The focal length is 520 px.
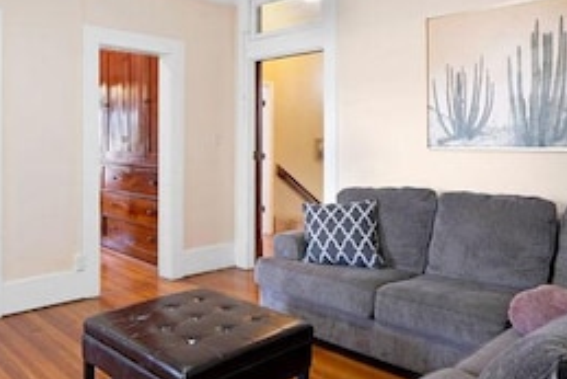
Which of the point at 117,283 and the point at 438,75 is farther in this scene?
the point at 117,283

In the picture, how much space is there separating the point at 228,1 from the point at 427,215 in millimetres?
2819

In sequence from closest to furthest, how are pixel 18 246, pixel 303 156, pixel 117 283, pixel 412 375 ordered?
pixel 412 375 < pixel 18 246 < pixel 117 283 < pixel 303 156

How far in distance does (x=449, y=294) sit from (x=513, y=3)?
1888mm

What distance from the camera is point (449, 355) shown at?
289 cm

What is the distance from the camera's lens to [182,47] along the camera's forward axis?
181 inches

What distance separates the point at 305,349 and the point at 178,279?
8.26 ft

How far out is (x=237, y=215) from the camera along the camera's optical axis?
206 inches

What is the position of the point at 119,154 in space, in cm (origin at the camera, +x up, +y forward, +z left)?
(43, 584, 196)

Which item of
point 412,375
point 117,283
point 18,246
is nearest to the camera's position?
point 412,375

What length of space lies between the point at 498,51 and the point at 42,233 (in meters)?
3.43

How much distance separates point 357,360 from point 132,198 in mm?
3246

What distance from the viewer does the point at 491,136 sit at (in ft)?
11.9

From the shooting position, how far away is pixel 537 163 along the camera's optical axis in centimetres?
352

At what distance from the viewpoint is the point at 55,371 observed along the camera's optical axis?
112 inches

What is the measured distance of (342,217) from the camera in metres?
3.61

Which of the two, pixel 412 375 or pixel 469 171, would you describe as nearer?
pixel 412 375

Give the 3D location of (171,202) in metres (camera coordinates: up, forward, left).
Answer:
(-0.09, 4.71, 1.07)

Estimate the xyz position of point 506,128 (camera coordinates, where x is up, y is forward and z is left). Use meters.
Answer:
(0.43, 3.58, -1.36)

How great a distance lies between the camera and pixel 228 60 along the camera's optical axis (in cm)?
503

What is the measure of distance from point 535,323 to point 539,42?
72.2 inches

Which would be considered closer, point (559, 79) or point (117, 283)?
point (559, 79)

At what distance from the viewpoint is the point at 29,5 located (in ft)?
11.5
